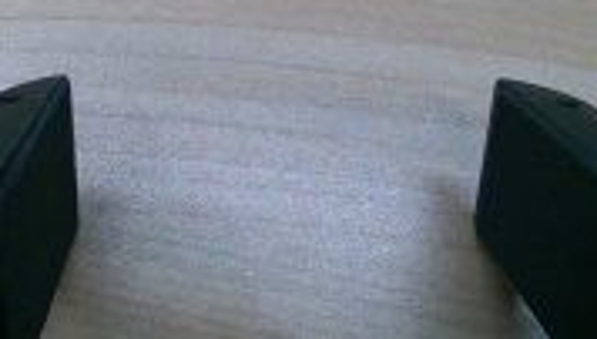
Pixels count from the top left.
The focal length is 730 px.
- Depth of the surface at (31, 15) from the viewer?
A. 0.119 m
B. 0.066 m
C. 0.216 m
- A
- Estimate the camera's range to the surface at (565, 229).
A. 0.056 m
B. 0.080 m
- B
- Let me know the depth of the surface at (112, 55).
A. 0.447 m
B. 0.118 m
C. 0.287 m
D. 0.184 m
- B
